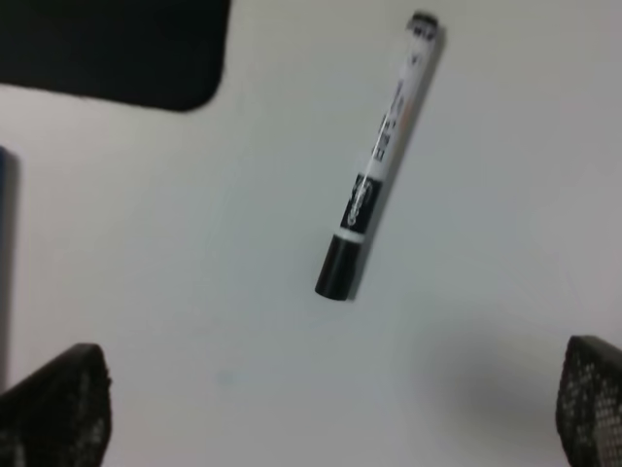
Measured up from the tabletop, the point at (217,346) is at 0.000 metres.
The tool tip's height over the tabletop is 0.178 metres.
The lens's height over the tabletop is 0.294 metres.
